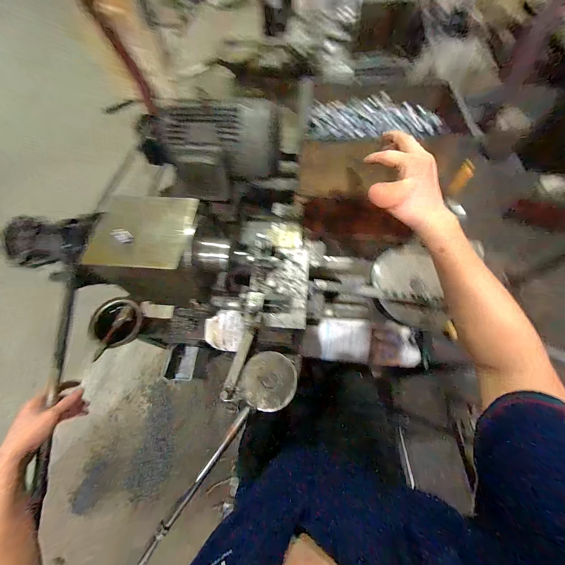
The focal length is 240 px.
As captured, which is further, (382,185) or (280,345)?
(280,345)

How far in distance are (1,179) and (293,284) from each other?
68.7 centimetres

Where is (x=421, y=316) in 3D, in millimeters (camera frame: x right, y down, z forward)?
(298, 72, 523)

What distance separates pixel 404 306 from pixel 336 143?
394 millimetres

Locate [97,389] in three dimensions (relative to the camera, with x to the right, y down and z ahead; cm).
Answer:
(-90.4, 52.4, 119.3)

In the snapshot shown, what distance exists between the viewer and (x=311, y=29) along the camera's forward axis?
99.6 cm

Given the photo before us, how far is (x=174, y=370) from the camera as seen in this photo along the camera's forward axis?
0.670 metres

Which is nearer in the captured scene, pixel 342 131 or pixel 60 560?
pixel 342 131

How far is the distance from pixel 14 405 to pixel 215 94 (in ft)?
4.427

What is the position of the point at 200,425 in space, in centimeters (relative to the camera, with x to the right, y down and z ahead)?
(-41.0, 72.0, 123.2)

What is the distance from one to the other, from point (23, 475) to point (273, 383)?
0.389 metres

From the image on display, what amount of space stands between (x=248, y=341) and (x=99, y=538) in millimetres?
1229

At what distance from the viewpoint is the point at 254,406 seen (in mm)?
437

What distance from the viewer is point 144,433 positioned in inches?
47.11

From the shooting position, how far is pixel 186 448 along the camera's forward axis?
1175 mm

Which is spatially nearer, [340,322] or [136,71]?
[340,322]

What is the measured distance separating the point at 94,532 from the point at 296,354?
125.0 cm

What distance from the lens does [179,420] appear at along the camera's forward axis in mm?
1233

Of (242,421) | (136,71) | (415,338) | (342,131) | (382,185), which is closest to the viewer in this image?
(382,185)

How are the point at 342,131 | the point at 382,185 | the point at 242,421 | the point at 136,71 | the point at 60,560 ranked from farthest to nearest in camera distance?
the point at 60,560, the point at 136,71, the point at 342,131, the point at 242,421, the point at 382,185

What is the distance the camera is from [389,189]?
12.56 inches

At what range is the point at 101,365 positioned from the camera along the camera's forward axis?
1.274 metres

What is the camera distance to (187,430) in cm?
120.4
